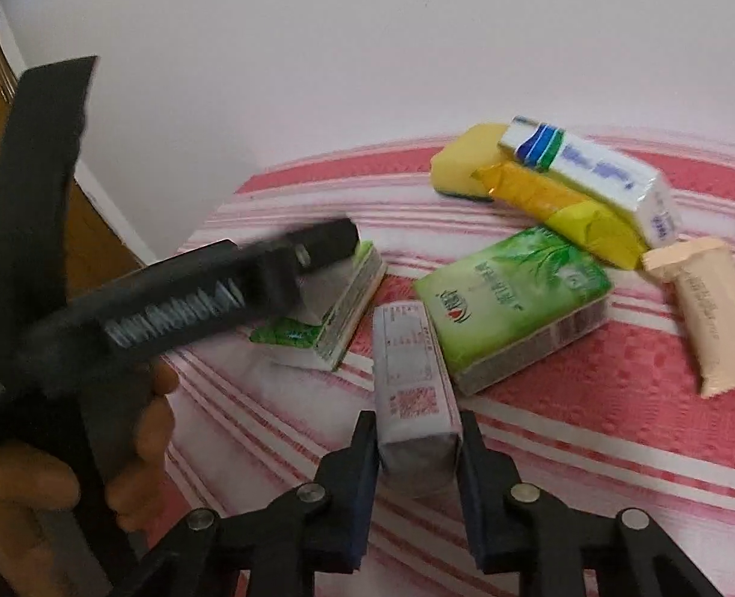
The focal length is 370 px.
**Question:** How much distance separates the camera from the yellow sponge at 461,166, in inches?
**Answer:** 8 in.

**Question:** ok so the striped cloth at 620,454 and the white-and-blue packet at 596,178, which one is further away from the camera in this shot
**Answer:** The white-and-blue packet.

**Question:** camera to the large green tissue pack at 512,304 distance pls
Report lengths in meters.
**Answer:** 0.13 m.

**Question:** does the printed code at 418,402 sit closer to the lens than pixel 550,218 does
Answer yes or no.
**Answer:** Yes.

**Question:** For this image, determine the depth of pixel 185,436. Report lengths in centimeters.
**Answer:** 21 cm.

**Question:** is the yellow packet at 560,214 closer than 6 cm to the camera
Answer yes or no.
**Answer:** No.

